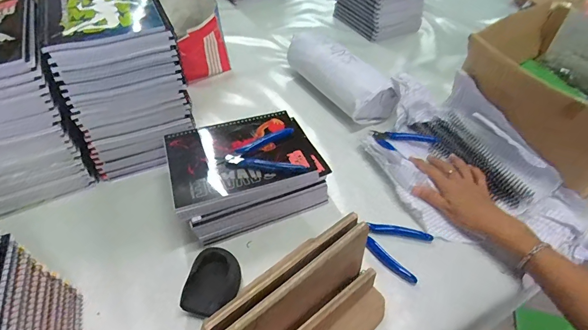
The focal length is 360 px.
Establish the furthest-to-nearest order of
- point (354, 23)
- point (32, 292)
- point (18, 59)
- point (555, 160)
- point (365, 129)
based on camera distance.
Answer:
1. point (354, 23)
2. point (365, 129)
3. point (555, 160)
4. point (18, 59)
5. point (32, 292)

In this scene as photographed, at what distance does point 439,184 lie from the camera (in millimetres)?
551

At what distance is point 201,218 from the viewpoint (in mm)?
476

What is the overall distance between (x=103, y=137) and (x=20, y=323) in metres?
0.277

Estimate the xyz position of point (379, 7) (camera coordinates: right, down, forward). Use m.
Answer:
(0.206, -0.379, 0.854)

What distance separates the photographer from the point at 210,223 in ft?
1.576

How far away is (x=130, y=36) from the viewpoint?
46.8 cm

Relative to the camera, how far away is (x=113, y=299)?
45.2 cm

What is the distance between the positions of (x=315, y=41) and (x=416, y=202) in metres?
0.383

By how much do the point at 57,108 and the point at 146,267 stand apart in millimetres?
241

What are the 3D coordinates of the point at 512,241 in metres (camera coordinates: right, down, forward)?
(0.289, 0.101, 0.466)

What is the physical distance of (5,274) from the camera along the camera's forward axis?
13.12 inches

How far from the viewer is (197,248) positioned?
1.640 feet

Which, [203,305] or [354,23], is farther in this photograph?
[354,23]

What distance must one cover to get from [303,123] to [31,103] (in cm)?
44.9

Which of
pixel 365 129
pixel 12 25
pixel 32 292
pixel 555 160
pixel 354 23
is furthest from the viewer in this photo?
pixel 354 23

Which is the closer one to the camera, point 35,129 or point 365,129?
point 35,129

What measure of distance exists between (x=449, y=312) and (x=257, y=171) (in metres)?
0.307

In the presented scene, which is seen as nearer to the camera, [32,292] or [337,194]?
[32,292]

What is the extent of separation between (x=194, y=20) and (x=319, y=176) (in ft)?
1.768

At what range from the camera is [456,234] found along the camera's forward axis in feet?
1.654

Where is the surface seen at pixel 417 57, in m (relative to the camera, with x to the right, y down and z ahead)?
(0.305, -0.266, 0.875)

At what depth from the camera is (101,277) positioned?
46.8 centimetres
